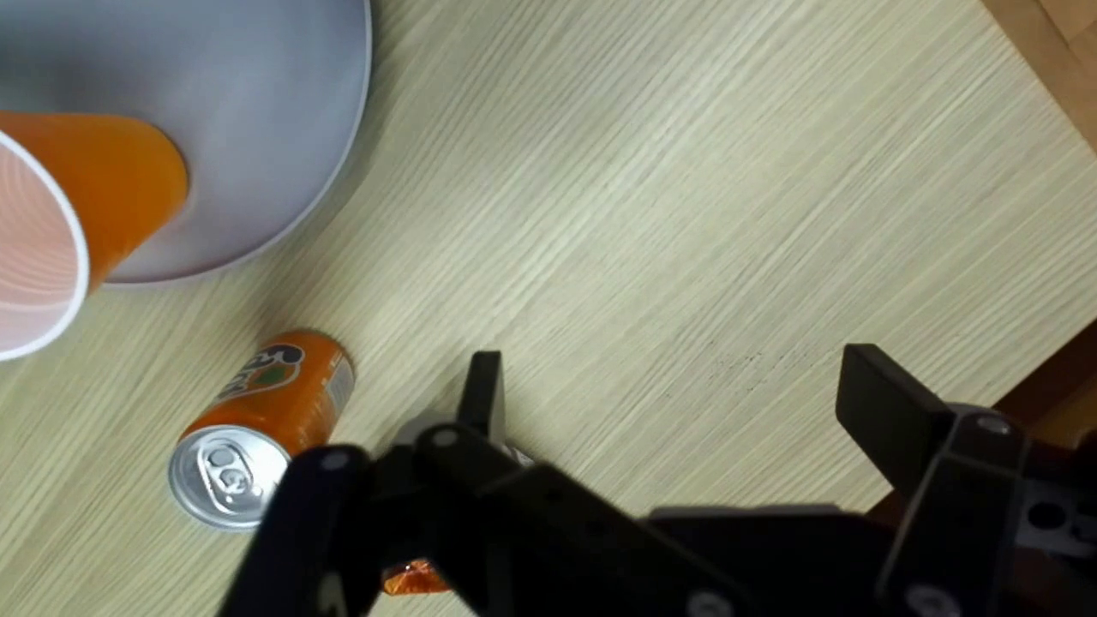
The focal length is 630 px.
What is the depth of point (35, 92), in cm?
30.5
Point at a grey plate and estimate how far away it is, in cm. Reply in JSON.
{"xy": [274, 138], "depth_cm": 32.0}
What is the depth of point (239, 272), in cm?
34.5
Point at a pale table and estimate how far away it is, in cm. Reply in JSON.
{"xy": [686, 224], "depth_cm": 35.5}
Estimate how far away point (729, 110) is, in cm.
33.6
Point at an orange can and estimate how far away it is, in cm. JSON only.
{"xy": [274, 411], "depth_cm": 27.8}
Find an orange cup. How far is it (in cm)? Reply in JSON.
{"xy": [112, 188], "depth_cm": 24.3}
